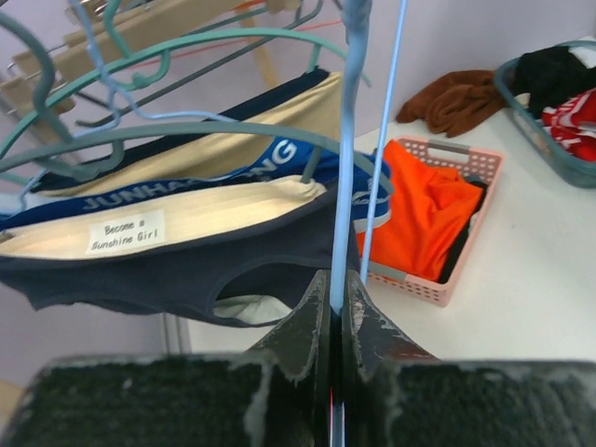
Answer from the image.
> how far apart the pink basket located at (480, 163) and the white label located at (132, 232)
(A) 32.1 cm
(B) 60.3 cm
B
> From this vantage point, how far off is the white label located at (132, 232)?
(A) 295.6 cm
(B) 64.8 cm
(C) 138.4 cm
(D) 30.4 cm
D
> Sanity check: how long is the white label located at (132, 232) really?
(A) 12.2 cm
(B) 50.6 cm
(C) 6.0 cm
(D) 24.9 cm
C
